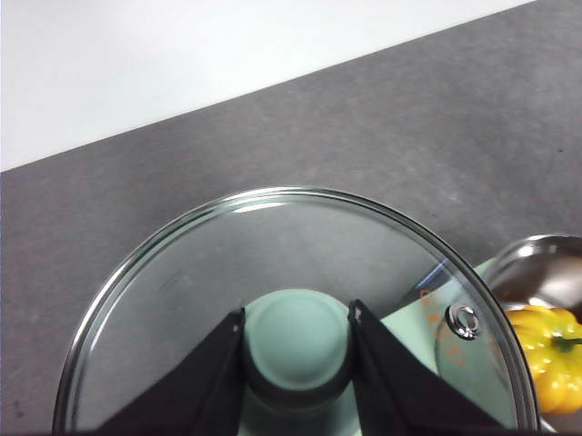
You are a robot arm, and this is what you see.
The picture puts the pumpkin at (547, 350) at a depth of 0.299 m.
The distance between the lens and the spot at pixel (448, 217) is 0.491 m.
Comparing the spot at pixel (26, 290) and the spot at pixel (262, 379), the smaller distance from the camera belongs to the spot at pixel (262, 379).
Relative to the camera, the spot at pixel (161, 203) sits at a depth of 0.477 m.
The distance from the camera to the spot at pixel (46, 405) is 0.357 m.
